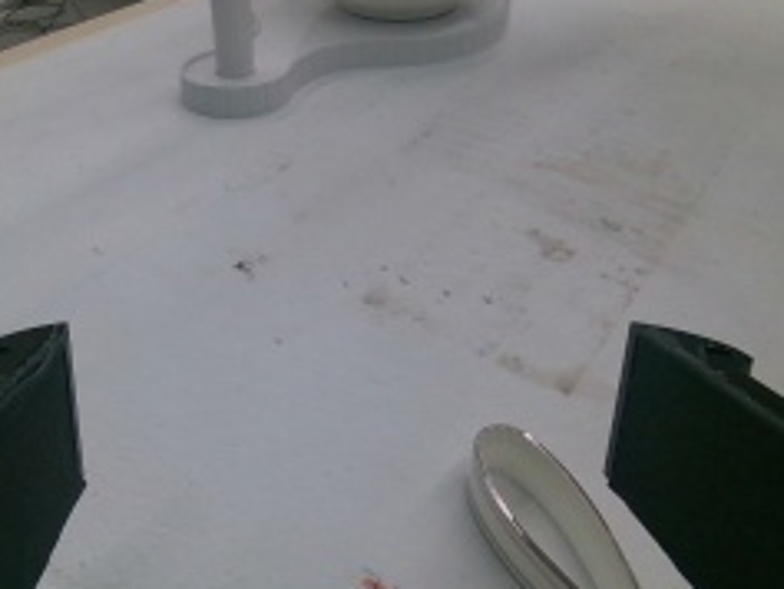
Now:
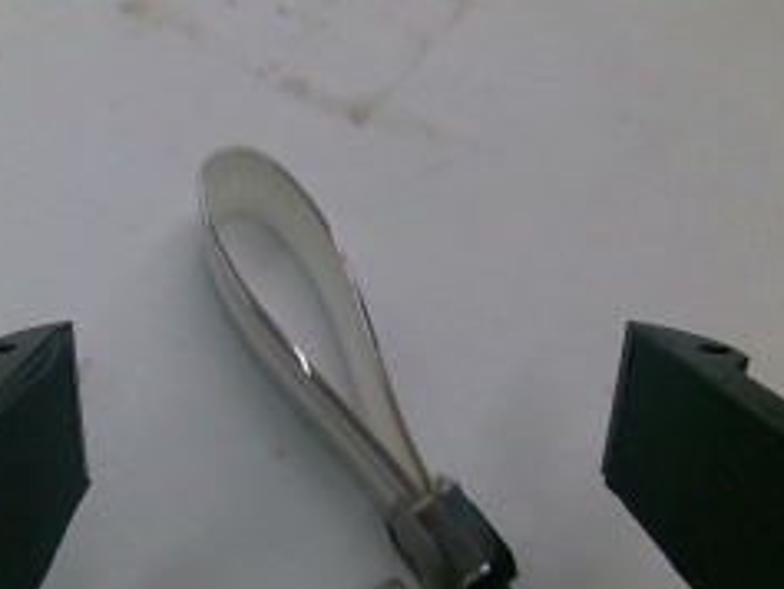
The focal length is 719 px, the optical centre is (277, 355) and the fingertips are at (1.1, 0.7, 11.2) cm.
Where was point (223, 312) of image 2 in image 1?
[492, 549]
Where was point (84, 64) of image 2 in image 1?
[345, 347]
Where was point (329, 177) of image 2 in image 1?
[553, 438]
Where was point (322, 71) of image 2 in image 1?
[530, 349]
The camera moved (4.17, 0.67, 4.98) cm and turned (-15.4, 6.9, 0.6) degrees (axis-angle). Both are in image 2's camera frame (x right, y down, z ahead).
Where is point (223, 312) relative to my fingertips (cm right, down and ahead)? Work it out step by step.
Same point in image 1: (492, 549)
Lens distortion: small
Without the rotation = (492, 549) rotated by (15.4, -6.9, -0.6) degrees = (395, 347)
Disparity in x = 395 - 223 = 172 px
Pixels from centre = 395 - 277 = 118 px
Depth = (focal length * move right - pixels from centre * move ahead) / disparity = (719 * 4.17 - 118 * 4.98) / 172 = (2998.23 - 587.64) / 172 = 2410.59 / 172 = 14.0 cm
Right of the camera = (x - centre x) * depth / focal length = (223 - 277) * 14.0 / 719 = -1.1 cm
Down from the camera = (y - centre y) * depth / focal length = (312 - 355) * 14.0 / 719 = -0.8 cm
Offset = (right, down, depth) - fingertips = (-1.1, -0.8, 14.0) - (1.1, 0.7, 11.2) = (-2.2, -1.5, 2.8) cm
If I closed now, would that point be between the fingertips? no
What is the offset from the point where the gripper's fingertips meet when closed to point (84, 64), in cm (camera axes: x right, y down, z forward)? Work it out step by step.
Same point in image 1: (345, 347)
Lens distortion: small
Without the rotation = (345, 347) rotated by (15.4, -6.9, -0.6) degrees = (258, 148)
Disparity in x = 258 - 84 = 174 px
Pixels from centre = 258 - 277 = -19 px
Depth = (focal length * move right - pixels from centre * move ahead) / disparity = (719 * 4.17 - (-19) * 4.98) / 174 = (2998.23 - (-94.62)) / 174 = 3092.85 / 174 = 17.8 cm
Right of the camera = (x - centre x) * depth / focal length = (84 - 277) * 17.8 / 719 = -4.8 cm
Down from the camera = (y - centre y) * depth / focal length = (64 - 355) * 17.8 / 719 = -7.2 cm
Offset = (right, down, depth) - fingertips = (-4.8, -7.2, 17.8) - (1.1, 0.7, 11.2) = (-5.9, -7.9, 6.6) cm
If I closed now, would that point be between the fingertips? no
